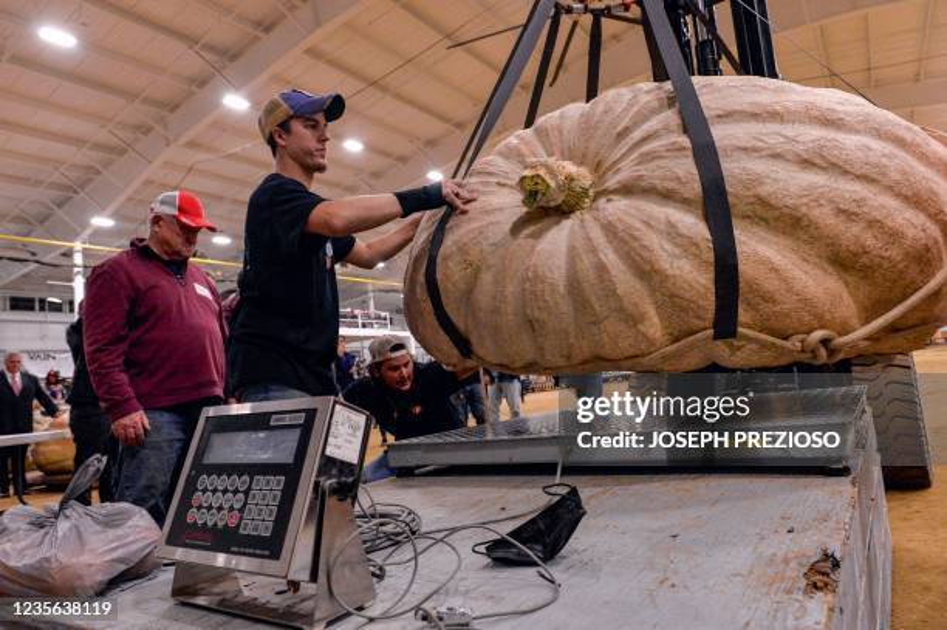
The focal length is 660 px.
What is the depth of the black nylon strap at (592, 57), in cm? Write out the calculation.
Opposite edges: (596, 15), (592, 99)
Actual size ≈ 29.7 cm
Size in pixels = √((596 - 592)² + (99 - 15)²) = 84 px
Depth = focal length × actual size / size in pixels = 660 × 29.7 / 84 = 233.4 cm
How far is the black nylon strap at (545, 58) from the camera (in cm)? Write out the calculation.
Opposite edges: (559, 6), (528, 127)
Actual size ≈ 41.4 cm
Size in pixels = √((559 - 528)² + (127 - 6)²) = 125 px
Depth = focal length × actual size / size in pixels = 660 × 41.4 / 125 = 218.6 cm
